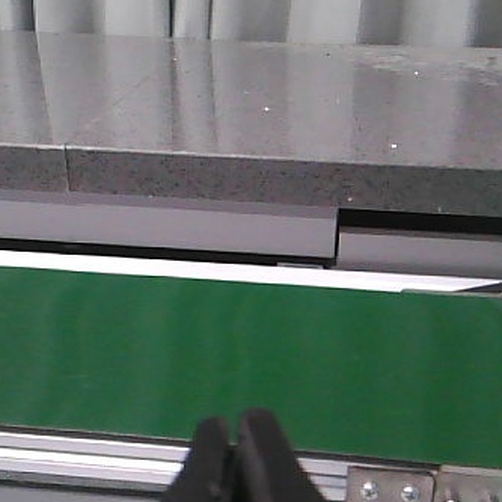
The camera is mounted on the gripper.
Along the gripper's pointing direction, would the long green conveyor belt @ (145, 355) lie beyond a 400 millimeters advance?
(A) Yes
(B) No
B
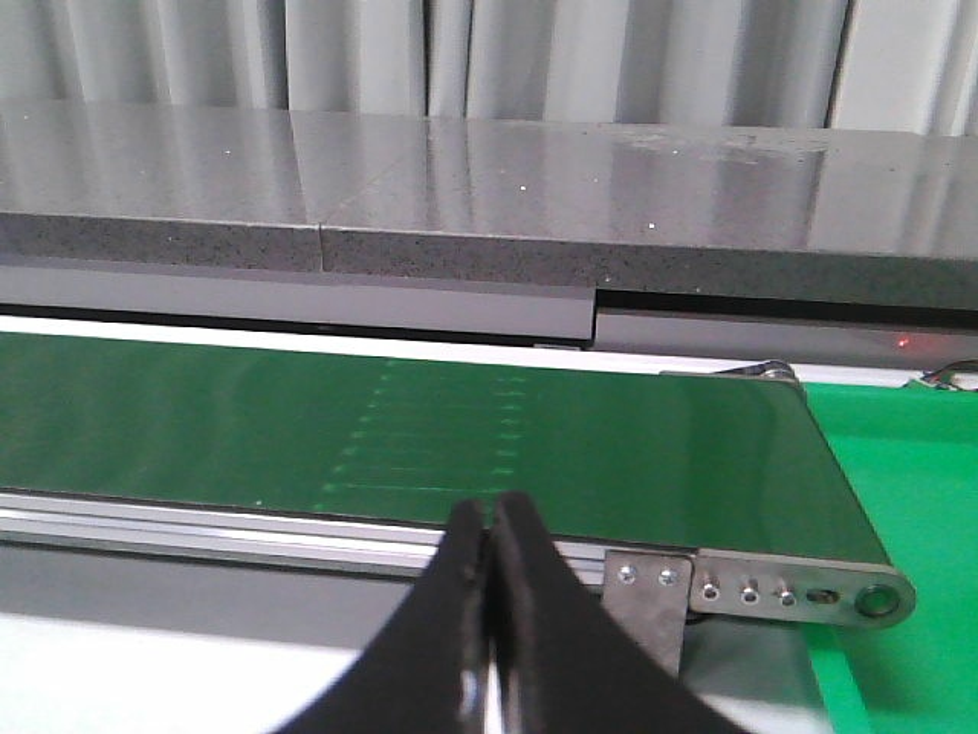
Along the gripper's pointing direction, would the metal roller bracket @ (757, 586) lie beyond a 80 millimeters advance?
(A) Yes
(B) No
A
